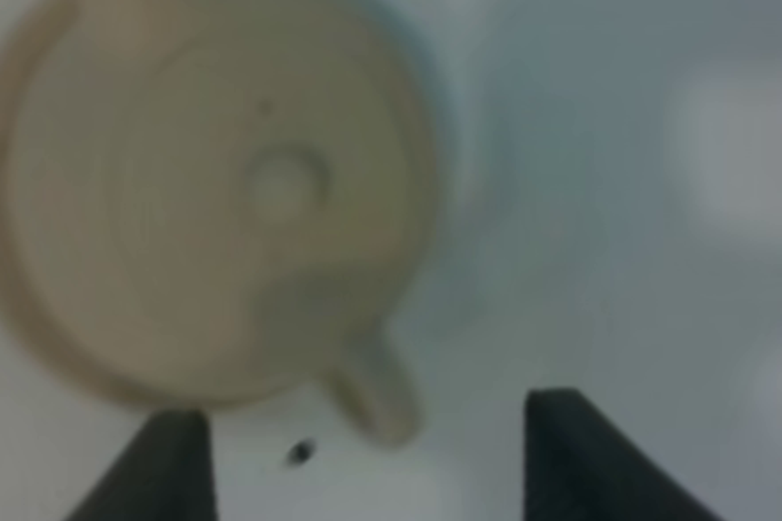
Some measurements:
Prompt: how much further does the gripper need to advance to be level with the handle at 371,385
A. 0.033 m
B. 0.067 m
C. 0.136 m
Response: C

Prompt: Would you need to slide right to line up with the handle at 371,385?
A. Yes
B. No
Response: A

